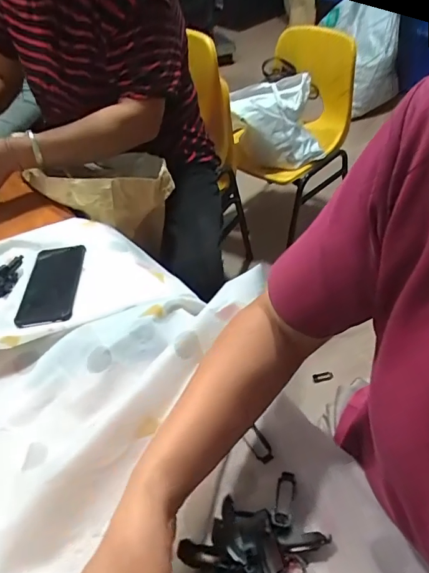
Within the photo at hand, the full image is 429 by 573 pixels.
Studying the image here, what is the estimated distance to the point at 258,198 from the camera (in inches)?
63.90

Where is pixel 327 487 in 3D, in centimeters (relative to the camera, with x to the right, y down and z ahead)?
(10.7, 19.1, 40.8)

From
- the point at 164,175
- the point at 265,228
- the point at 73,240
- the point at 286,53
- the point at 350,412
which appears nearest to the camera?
the point at 350,412

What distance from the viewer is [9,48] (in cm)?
89.1

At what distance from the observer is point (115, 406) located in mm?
459

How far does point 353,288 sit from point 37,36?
0.842 meters

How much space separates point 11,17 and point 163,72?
35.9 cm

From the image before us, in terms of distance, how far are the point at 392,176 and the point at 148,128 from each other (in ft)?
2.063

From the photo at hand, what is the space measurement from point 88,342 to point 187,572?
265mm

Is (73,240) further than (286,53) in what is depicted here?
No

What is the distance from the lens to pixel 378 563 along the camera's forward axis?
36.6cm

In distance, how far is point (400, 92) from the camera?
1.897 meters

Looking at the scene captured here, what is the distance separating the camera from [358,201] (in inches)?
11.19

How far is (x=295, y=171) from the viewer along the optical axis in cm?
122.8

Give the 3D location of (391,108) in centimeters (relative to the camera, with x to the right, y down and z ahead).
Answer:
(77.5, -77.8, 187.1)

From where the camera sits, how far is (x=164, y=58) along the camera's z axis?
0.779 metres

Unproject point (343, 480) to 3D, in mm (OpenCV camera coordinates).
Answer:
(123, 186, 409)

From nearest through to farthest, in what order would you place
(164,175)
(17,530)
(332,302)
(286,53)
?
(332,302) < (17,530) < (164,175) < (286,53)

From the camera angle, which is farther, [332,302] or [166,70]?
[166,70]

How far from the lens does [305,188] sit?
4.110ft

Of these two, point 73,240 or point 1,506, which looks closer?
point 1,506

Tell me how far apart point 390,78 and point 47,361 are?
6.097ft

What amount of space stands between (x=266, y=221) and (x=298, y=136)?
53.4 cm
